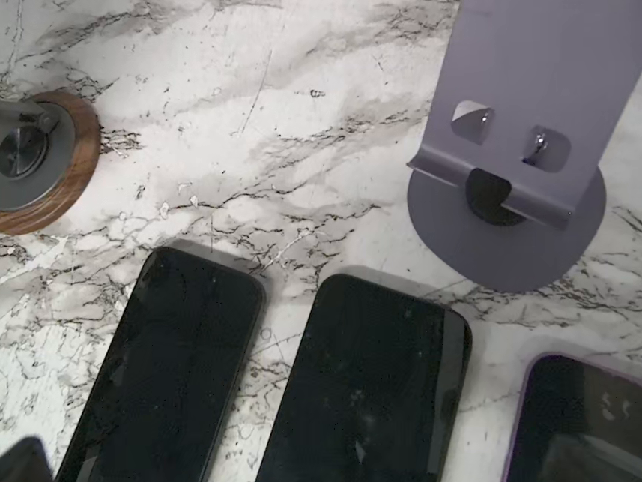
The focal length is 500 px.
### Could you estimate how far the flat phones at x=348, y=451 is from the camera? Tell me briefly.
The camera is 8.7 inches from the flat phones at x=348, y=451.

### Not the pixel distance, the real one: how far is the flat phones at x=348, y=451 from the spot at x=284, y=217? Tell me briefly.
~4.3 inches

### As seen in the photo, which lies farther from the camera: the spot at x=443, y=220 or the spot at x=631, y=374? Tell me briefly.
My answer is the spot at x=443, y=220.

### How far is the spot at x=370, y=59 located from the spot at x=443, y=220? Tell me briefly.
My estimate is 4.0 inches.

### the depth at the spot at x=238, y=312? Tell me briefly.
It's about 9.8 inches away.

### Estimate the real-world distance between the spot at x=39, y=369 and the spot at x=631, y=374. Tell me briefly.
Roughly 11.2 inches.

